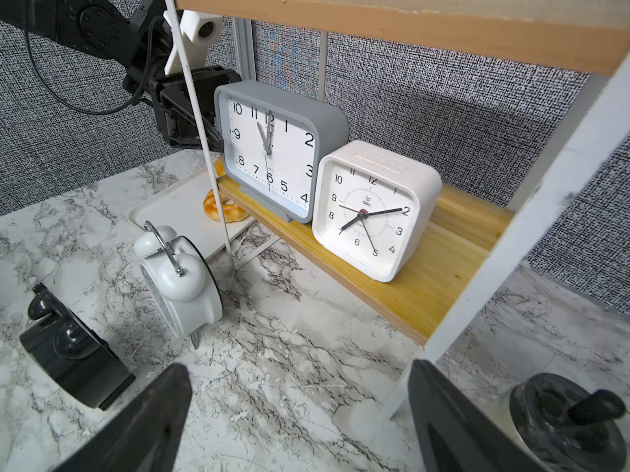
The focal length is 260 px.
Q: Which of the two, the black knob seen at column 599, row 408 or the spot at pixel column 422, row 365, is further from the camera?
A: the black knob seen at column 599, row 408
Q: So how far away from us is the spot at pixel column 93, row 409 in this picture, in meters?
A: 0.294 meters
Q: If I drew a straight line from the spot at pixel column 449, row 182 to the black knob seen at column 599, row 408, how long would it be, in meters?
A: 0.420 meters
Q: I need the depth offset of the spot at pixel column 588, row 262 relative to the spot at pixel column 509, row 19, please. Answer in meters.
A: 0.359 meters
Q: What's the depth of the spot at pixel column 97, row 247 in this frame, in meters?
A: 0.462 meters
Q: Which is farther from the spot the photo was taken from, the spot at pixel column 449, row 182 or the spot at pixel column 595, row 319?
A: the spot at pixel column 449, row 182
